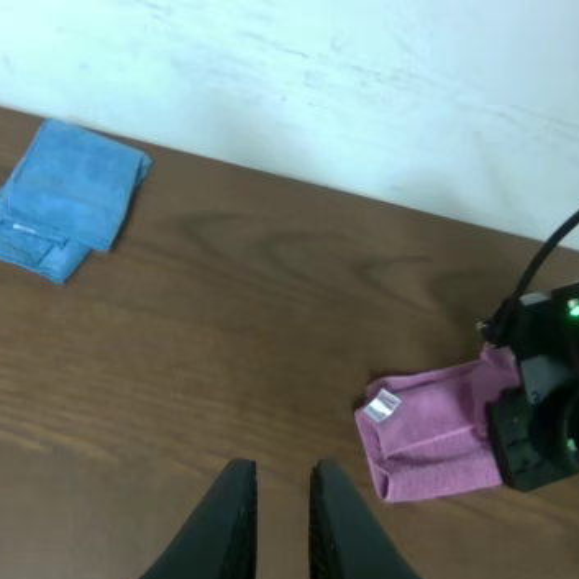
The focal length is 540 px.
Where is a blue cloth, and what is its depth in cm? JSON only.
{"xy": [51, 215], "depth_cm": 50.7}
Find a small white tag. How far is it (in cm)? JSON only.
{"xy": [382, 404], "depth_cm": 52.0}
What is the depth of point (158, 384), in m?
0.497
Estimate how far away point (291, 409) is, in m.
0.515
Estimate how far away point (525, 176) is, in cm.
62.1
